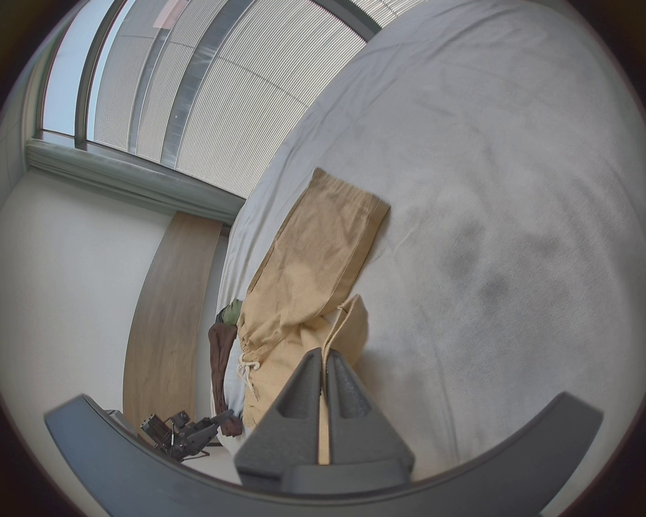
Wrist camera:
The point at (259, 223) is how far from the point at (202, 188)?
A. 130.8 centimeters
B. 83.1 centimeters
B. 83.1 centimeters

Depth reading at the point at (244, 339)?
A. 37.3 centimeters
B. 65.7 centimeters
A. 37.3 centimeters

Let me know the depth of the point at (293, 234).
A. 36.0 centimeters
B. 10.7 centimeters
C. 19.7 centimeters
A. 36.0 centimeters

